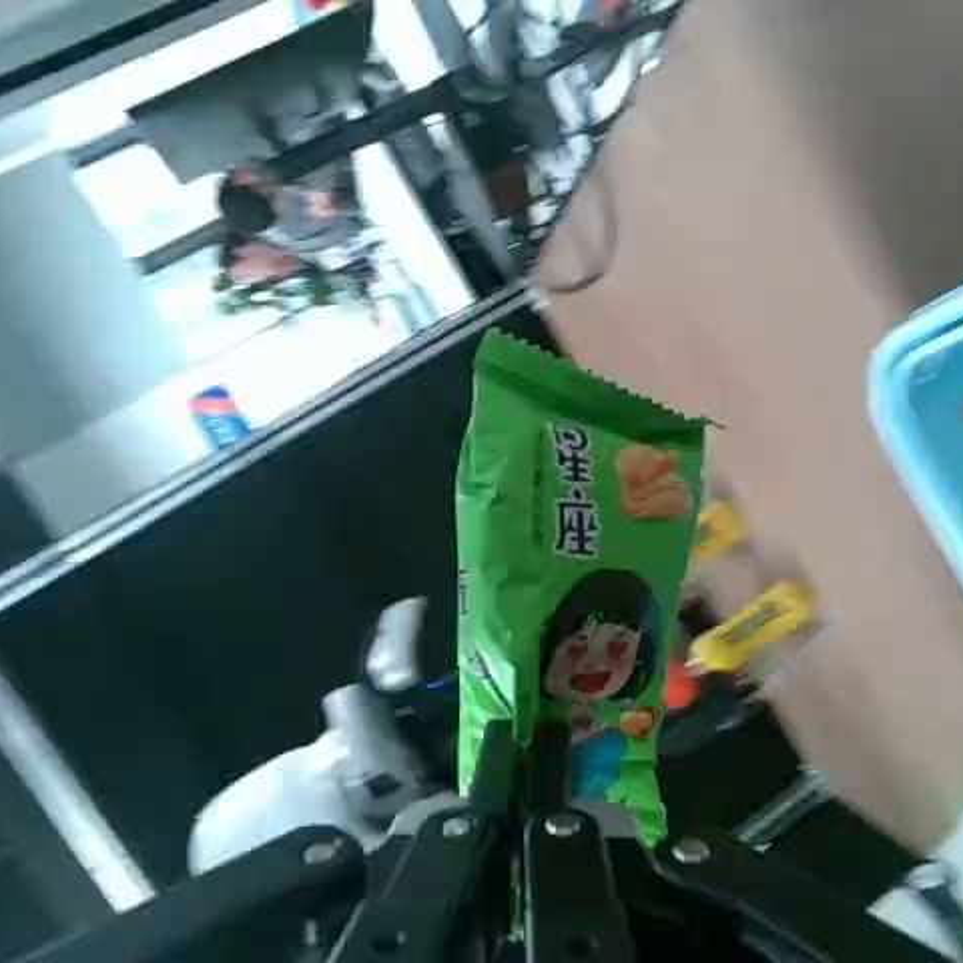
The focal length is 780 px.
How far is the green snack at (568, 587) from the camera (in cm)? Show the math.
Real size ~ 4.2 cm
Edges: (461, 576), (676, 598)
Size in the image = sqrt((676 - 461)**2 + (598 - 576)**2) = 216 px
Depth = focal length * real size / size in the image = 780 * 4.2 / 216 = 15.2 cm
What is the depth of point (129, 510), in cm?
134.1
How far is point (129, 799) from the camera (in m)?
1.378
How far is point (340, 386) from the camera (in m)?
1.405
